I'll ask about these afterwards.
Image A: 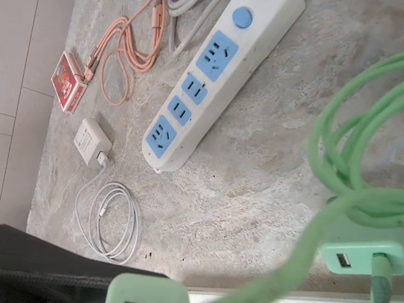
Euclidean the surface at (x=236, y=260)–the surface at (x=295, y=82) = 16.0cm
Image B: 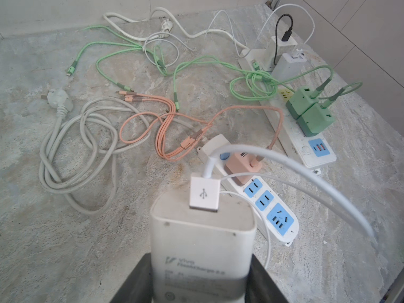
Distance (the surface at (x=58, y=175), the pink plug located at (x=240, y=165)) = 26.1cm
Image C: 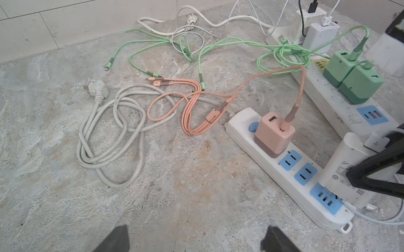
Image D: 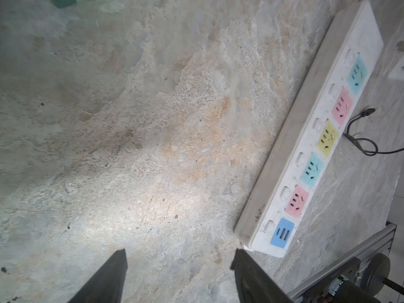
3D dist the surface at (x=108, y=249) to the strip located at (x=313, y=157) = 25.7cm
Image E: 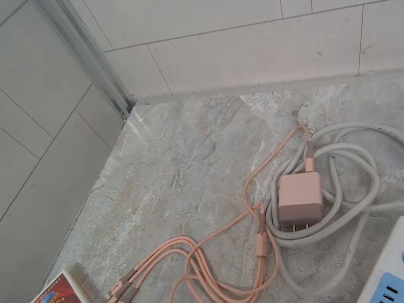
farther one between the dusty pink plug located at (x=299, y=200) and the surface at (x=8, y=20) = the surface at (x=8, y=20)
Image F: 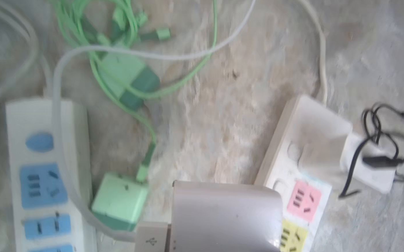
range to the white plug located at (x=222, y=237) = 7.4cm
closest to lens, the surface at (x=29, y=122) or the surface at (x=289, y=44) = the surface at (x=29, y=122)
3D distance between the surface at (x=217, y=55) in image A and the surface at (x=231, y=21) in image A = 3.0cm
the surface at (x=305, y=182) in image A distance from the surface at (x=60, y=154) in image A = 44.4cm
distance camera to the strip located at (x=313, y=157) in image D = 23.8cm
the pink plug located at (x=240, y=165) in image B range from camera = 26.7cm
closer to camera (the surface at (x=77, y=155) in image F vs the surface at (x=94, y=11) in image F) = the surface at (x=77, y=155) in image F
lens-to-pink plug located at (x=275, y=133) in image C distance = 26.8cm
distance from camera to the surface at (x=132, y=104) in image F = 19.7cm
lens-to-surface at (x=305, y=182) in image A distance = 27.1cm
